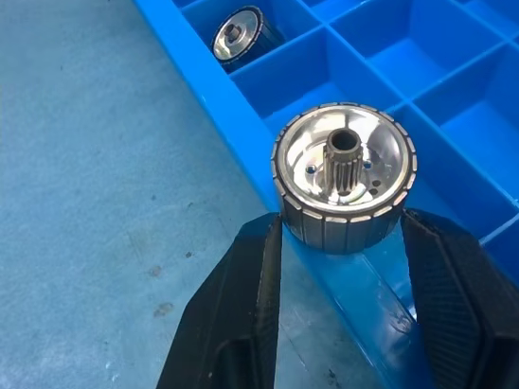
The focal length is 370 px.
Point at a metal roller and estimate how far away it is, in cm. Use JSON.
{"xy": [344, 161], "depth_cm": 9.5}
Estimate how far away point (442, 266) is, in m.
0.077
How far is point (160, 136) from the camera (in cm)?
19.3
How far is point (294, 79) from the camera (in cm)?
17.3
